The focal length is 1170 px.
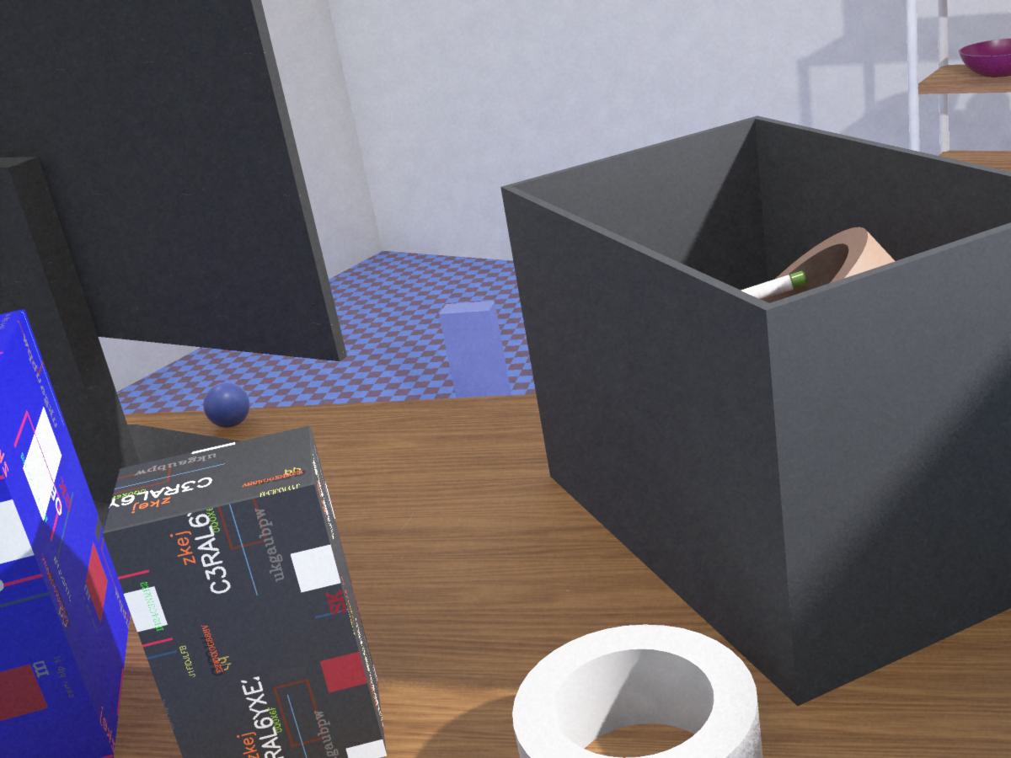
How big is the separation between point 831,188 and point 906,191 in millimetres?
73

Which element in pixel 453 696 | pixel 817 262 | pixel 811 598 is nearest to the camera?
pixel 811 598

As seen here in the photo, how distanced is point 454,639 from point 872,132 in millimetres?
2777

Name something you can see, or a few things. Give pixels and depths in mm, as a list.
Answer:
- box (246,601): 567 mm

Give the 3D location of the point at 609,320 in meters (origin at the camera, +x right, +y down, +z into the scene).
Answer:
(0.060, -0.034, 0.672)

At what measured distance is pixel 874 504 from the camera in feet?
1.890

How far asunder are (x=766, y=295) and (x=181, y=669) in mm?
391

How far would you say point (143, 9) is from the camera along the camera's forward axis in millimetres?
703

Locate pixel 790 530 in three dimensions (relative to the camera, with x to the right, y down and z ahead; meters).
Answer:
(0.136, 0.072, 0.559)

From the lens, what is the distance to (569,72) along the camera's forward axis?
362.9 centimetres

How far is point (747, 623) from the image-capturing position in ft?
2.053

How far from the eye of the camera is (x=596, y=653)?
590mm

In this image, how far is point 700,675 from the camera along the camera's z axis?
56.9cm

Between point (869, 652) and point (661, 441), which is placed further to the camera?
point (661, 441)

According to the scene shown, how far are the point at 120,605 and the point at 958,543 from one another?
0.512 meters

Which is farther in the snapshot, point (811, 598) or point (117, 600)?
point (117, 600)

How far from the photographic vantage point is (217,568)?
55.7 centimetres

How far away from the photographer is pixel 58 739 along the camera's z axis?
0.640 m
